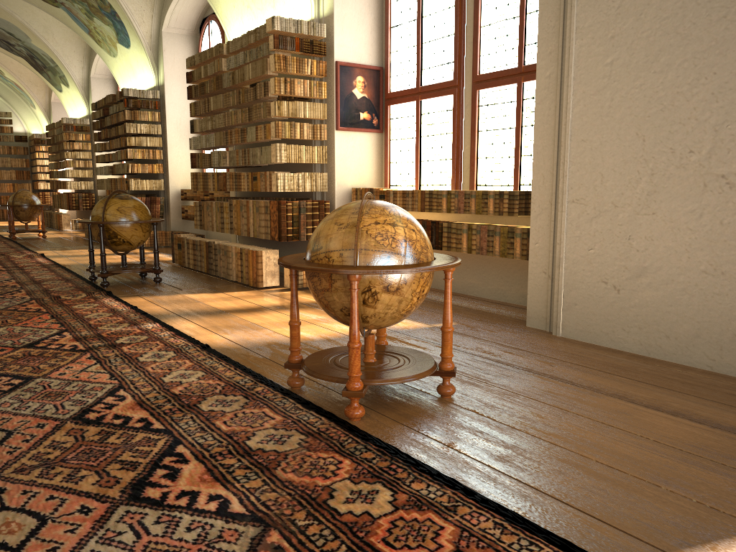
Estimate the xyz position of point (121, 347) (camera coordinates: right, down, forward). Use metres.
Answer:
(-2.26, 0.54, 5.83)

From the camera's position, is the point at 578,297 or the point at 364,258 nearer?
the point at 364,258

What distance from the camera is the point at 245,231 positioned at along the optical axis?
33.9 ft

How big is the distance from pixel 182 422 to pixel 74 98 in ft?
74.3

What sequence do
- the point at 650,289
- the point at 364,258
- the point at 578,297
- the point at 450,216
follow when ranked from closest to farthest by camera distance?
the point at 364,258 → the point at 650,289 → the point at 578,297 → the point at 450,216

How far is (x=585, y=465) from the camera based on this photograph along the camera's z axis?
341cm

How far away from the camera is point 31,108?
29616mm

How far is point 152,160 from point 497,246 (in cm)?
1207

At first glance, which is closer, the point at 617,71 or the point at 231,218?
the point at 617,71

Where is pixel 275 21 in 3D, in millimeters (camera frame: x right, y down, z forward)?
(-1284, -3709, 8858)

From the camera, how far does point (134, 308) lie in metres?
7.70

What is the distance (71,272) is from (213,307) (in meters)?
4.42

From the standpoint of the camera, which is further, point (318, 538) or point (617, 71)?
point (617, 71)

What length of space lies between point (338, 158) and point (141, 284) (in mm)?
3592

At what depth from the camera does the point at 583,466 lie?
340 centimetres

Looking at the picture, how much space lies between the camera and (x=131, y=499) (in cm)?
299

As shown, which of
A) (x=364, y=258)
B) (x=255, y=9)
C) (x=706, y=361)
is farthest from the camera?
(x=255, y=9)

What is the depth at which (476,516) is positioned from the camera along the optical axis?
2.84 m

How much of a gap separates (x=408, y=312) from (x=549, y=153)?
3004 mm

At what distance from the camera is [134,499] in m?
2.98

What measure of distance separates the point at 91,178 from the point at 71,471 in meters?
21.7

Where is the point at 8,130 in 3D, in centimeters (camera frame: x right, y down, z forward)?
(-1609, -709, 2855)

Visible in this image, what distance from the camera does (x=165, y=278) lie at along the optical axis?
10461 millimetres
